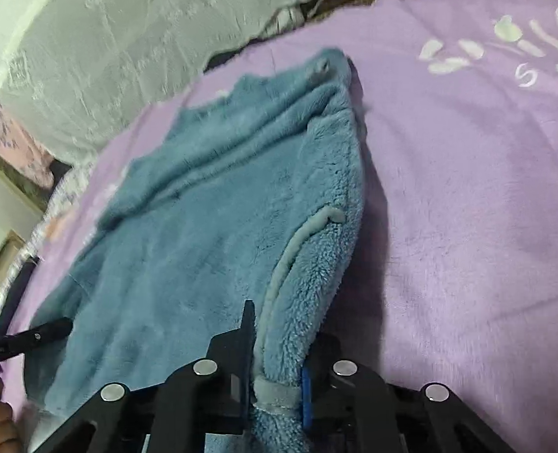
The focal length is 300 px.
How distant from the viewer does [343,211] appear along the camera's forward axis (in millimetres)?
119

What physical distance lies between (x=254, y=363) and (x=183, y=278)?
0.11 meters

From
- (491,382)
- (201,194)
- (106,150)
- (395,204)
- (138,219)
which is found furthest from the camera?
(106,150)

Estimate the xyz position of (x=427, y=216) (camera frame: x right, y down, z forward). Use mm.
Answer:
(68, -5, 126)

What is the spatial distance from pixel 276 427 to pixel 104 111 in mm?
1037

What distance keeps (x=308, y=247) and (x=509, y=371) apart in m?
0.09

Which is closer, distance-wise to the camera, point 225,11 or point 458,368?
point 458,368

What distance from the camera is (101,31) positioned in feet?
2.01

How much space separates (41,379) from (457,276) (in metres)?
0.32

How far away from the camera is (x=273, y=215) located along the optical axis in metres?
0.17

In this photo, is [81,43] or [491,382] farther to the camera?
[81,43]

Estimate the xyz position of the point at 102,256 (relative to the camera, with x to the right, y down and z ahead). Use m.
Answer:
(-0.185, 0.030, 0.278)

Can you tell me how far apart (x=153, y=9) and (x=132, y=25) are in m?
0.08

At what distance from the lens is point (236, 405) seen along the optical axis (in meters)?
0.07

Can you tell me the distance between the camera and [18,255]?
79.7 centimetres

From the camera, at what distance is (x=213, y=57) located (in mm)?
679

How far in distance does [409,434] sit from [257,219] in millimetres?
140

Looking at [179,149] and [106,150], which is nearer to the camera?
[179,149]

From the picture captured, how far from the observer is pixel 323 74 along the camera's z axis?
0.24 m

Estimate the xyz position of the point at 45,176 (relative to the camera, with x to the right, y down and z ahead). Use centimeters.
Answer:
(-125.8, -27.9, 126.2)

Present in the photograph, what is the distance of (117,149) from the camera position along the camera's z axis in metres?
0.67

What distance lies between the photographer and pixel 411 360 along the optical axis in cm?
9.4

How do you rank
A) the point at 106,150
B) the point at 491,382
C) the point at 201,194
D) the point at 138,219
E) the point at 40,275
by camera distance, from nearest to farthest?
the point at 491,382 < the point at 201,194 < the point at 138,219 < the point at 40,275 < the point at 106,150
